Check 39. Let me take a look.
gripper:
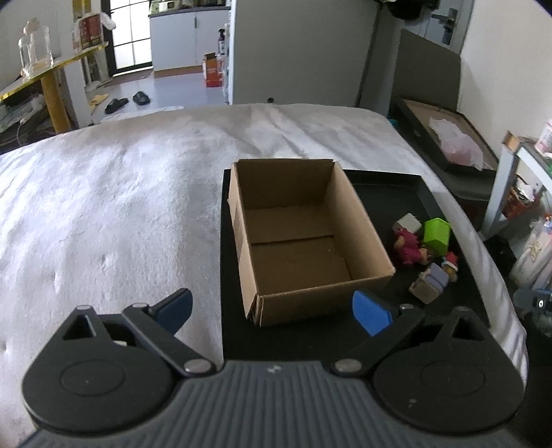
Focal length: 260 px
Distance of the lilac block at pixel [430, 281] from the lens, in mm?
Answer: 315
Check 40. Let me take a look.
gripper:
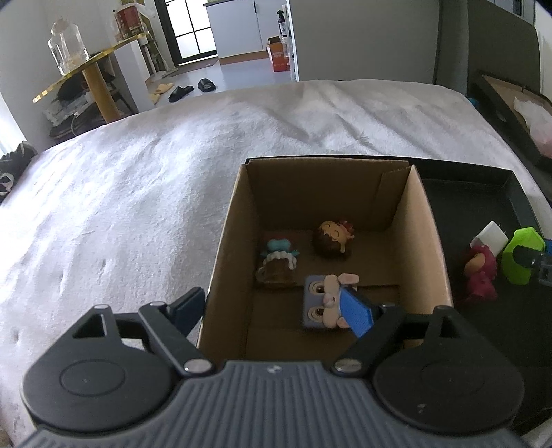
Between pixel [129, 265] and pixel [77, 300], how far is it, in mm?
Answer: 106
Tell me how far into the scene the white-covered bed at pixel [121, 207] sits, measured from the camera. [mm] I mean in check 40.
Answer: 377
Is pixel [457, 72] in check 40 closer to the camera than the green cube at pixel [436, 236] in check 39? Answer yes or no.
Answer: No
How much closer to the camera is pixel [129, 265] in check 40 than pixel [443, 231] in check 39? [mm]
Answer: 80
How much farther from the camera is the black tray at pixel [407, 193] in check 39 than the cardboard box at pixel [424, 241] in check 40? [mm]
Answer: 322
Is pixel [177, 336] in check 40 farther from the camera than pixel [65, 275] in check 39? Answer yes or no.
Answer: No
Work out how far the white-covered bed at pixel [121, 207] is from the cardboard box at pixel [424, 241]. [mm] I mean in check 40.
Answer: 426
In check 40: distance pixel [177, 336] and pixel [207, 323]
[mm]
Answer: 65
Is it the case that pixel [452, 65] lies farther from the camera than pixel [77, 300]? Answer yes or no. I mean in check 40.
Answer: Yes
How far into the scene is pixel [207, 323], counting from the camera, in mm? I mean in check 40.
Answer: 135
